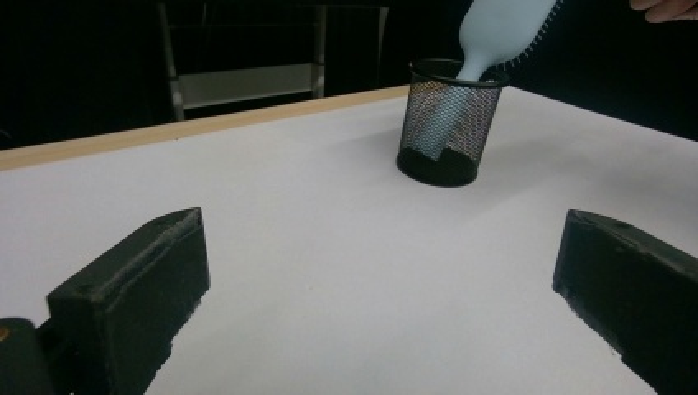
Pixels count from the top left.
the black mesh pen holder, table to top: 10.0 centimeters
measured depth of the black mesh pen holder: 30.7 centimeters
